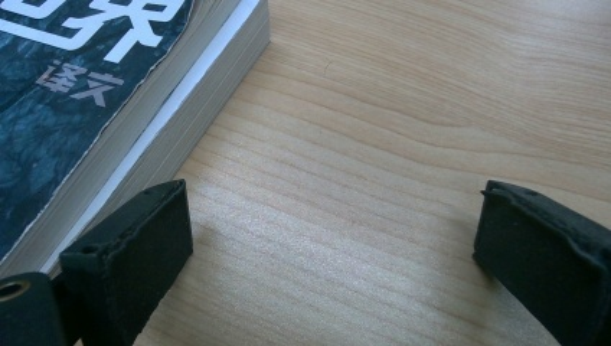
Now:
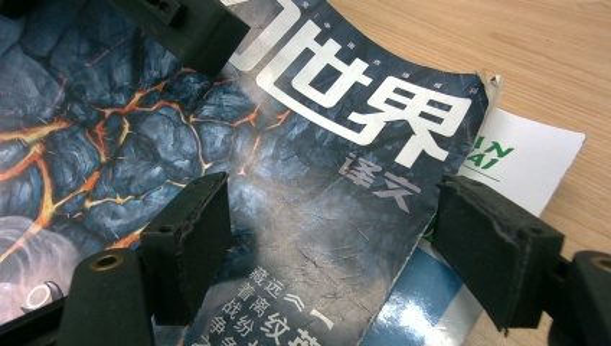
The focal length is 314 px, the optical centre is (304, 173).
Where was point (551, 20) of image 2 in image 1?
out of view
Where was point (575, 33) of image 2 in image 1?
out of view
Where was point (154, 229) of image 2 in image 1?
on the gripper
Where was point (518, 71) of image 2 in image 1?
out of view
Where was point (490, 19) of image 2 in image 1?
out of view
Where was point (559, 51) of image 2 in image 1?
out of view
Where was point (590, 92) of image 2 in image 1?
out of view
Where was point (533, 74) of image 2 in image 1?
out of view
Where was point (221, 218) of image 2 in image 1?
on the gripper
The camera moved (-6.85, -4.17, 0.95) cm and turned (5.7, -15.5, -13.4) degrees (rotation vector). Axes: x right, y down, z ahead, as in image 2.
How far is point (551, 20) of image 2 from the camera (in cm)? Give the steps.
Same point in image 1: out of view, so can't triangulate
Estimated depth: about 18.1 cm
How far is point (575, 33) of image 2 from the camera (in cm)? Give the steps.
Same point in image 1: out of view, so can't triangulate
Estimated depth: about 17.3 cm
